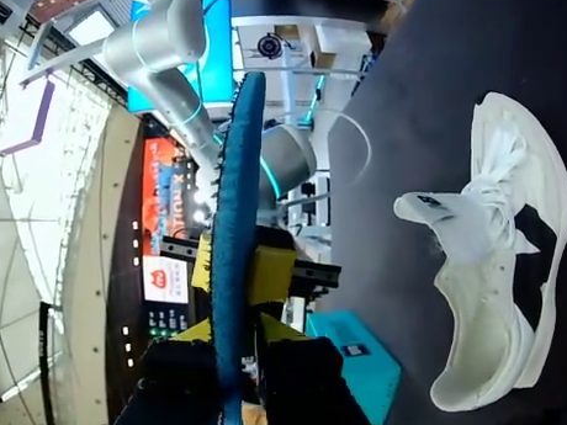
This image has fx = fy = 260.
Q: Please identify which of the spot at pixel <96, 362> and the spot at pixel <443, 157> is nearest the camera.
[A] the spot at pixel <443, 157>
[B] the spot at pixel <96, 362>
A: A
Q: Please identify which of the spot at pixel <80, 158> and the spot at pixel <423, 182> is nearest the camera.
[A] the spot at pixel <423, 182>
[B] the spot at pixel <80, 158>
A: A
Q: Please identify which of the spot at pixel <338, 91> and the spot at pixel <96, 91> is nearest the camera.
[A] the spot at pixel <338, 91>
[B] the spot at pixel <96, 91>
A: A
